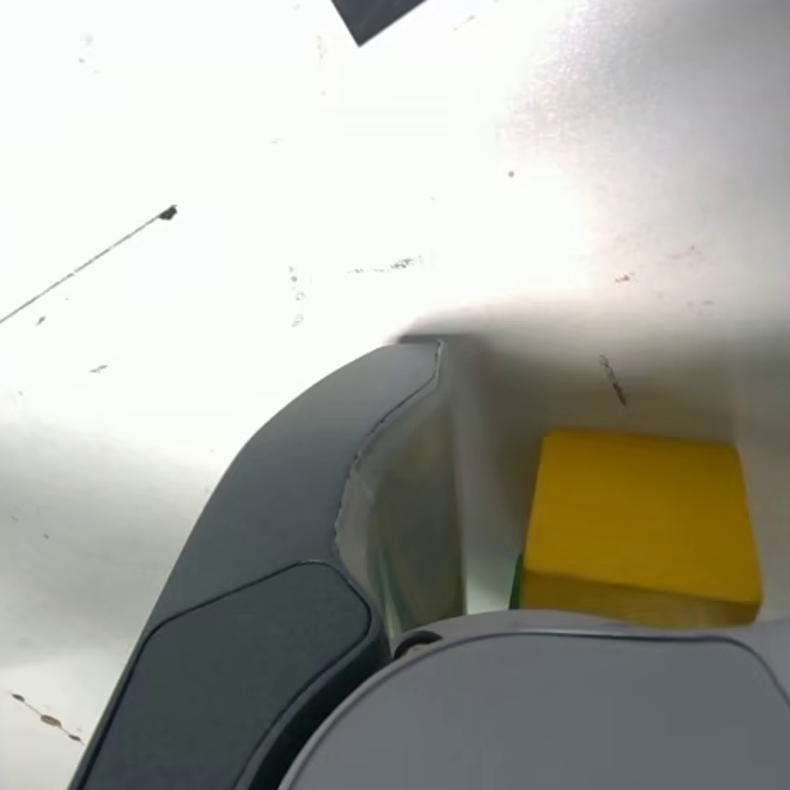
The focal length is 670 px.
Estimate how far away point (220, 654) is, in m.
0.067
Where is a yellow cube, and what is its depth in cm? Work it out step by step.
Location: (640, 524)
Edges: (530, 517), (754, 542)
Size in pixels = sqrt((754 - 530)^2 + (542 - 517)^2) = 225 px
Actual size ≈ 3.8 cm
Depth = focal length * actual size / size in pixels = 670 * 3.8 / 225 = 11.3 cm
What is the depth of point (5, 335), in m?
0.163
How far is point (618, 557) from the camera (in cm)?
11.2
